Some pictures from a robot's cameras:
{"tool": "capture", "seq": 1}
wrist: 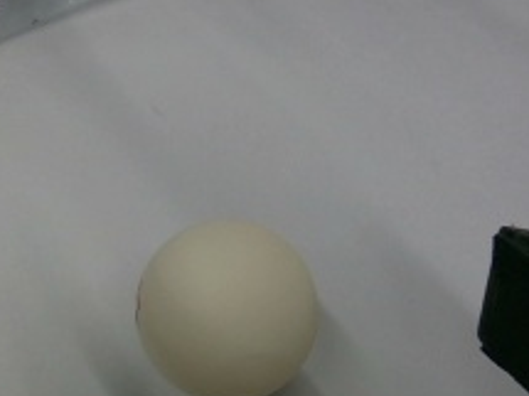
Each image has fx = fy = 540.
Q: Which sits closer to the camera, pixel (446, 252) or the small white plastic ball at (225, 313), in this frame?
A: small white plastic ball at (225, 313)
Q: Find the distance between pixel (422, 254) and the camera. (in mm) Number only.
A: 159
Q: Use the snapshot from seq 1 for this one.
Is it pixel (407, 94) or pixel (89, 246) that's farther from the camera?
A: pixel (407, 94)
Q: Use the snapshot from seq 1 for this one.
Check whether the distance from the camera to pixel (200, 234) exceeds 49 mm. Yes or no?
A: Yes
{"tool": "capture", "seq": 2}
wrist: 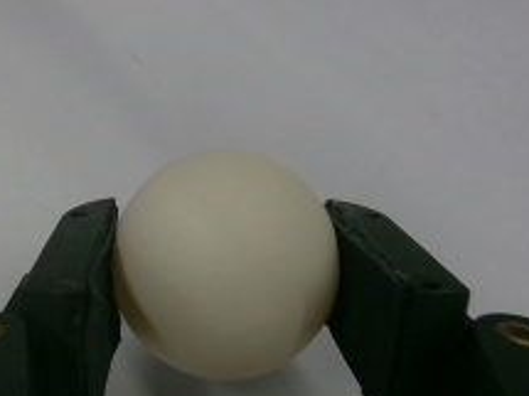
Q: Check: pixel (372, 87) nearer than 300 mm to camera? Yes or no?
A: Yes
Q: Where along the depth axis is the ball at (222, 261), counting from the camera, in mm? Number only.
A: 69
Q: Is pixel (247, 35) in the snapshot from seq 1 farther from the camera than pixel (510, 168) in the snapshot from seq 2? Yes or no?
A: Yes
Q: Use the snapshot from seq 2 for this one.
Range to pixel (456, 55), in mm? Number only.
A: 181
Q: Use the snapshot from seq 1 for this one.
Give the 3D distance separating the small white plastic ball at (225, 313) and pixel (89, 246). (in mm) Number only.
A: 61
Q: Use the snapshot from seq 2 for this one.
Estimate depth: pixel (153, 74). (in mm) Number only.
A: 159
